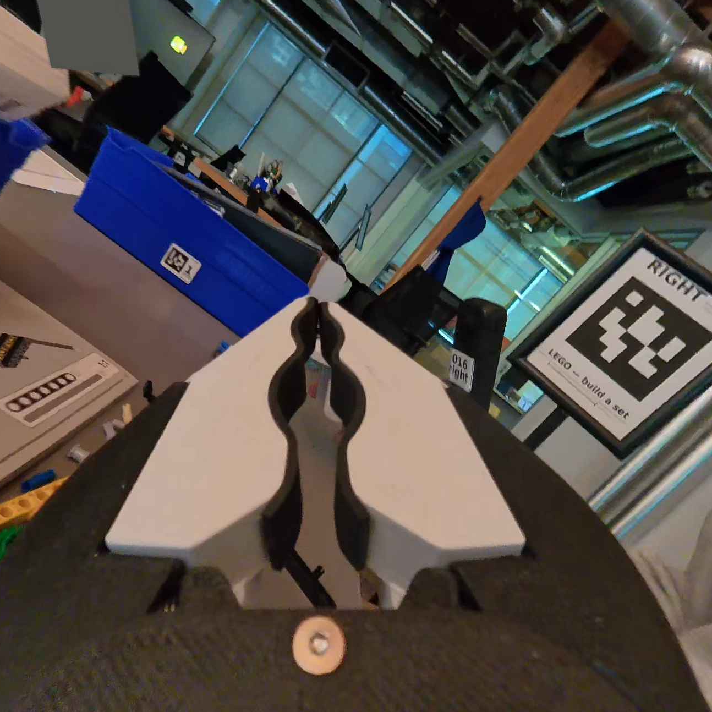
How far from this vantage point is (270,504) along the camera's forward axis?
0.229ft

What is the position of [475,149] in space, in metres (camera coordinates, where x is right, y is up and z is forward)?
(1.141, 2.048, 4.440)

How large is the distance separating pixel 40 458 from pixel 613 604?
0.735ft

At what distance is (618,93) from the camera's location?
252.9 centimetres

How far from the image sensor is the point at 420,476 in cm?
7.7

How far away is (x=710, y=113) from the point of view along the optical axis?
2.245m

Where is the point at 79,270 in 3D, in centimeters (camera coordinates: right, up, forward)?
(-24.9, 7.6, 37.4)

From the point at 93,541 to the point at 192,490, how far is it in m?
0.015

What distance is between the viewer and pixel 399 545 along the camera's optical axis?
0.229 feet

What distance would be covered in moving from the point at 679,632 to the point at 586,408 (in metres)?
0.528

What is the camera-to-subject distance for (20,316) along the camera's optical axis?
25.8cm

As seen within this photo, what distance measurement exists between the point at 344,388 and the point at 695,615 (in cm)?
34.9

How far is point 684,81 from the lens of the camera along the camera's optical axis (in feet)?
7.076

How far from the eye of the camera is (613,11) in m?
2.320

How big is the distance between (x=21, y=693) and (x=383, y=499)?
0.165 ft

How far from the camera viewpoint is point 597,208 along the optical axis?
173.16 inches

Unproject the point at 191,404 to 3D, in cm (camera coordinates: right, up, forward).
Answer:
(-3.4, -1.0, 8.8)
